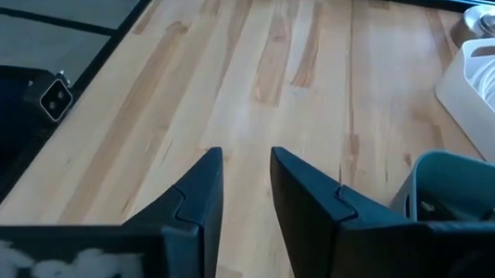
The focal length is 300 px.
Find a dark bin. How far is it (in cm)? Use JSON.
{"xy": [462, 196], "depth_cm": 31.4}
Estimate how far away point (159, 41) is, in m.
0.501
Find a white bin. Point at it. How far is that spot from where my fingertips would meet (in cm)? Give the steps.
Where the fingertips would meet: pixel (254, 162), depth ≈ 10.9 cm
White bin: pixel (492, 86), depth ≈ 39.3 cm
Forward = object depth - fingertip depth = 39.3 - 10.9 = 28.4 cm
Right of the fingertips ≈ 34.1 cm
Down from the fingertips ≈ -5.1 cm
Distance = √(forward² + right² + down²) = √(28.4² + 34.1² + (-5.1)²) = 44.7 cm
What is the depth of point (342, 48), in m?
0.499
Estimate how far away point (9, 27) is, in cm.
183.8
